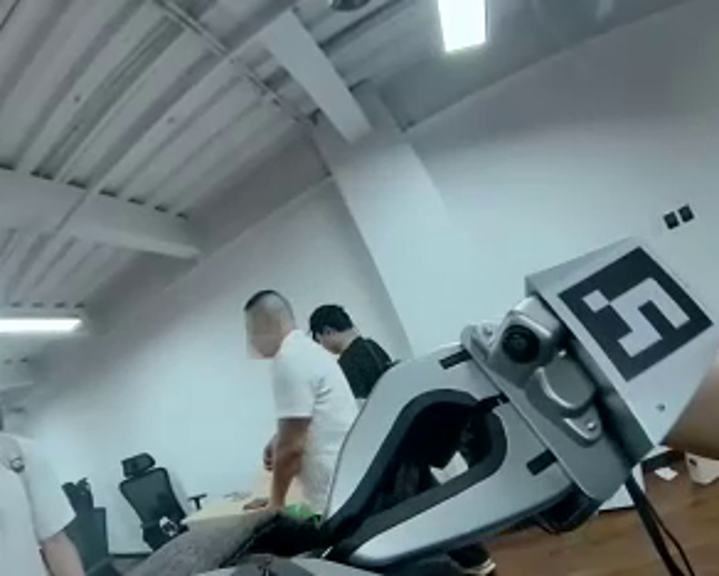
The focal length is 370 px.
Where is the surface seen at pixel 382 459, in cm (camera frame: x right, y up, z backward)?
(1.3, -7.7, -16.0)

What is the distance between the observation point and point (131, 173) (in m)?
2.17

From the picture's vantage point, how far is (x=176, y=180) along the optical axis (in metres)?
2.48

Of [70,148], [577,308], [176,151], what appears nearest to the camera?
[577,308]

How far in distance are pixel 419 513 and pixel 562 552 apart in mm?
2076

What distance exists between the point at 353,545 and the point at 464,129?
2762 mm

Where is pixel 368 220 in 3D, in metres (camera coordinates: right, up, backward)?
(0.060, 0.437, -2.469)

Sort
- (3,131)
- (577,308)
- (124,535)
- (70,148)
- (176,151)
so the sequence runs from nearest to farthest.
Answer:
(577,308), (3,131), (70,148), (176,151), (124,535)

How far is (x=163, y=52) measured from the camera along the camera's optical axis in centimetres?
152.6

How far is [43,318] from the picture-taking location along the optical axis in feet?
6.52

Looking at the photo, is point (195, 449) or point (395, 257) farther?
point (195, 449)

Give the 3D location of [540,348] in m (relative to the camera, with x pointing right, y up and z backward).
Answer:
(0.083, -0.025, -0.167)

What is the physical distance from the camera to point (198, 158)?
7.881 ft

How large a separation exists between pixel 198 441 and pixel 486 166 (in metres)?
3.07

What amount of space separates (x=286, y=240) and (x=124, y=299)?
1721mm

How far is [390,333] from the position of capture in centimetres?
260.3

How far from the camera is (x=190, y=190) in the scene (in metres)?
2.66

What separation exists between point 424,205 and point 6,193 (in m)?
2.41

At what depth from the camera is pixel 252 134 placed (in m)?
2.49

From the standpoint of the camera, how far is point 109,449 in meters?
2.99

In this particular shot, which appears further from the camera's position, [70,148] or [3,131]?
[70,148]

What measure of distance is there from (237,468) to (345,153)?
257.7 centimetres

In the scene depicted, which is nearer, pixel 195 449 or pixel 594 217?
pixel 594 217
